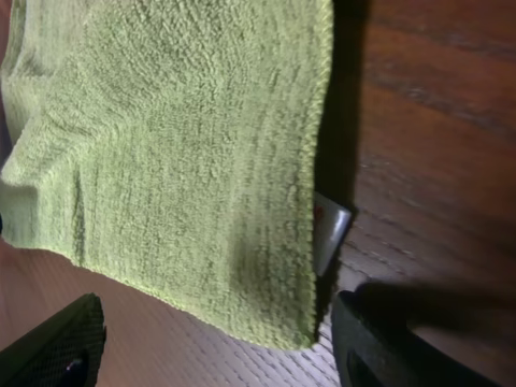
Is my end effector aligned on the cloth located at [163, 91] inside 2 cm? no
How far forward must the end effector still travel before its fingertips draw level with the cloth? Approx. 7.5 cm.
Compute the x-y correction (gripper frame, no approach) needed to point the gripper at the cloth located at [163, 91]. Left 2.1 cm / up 4.9 cm.
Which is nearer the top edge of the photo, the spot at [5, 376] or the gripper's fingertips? The gripper's fingertips.
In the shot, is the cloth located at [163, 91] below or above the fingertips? Above.
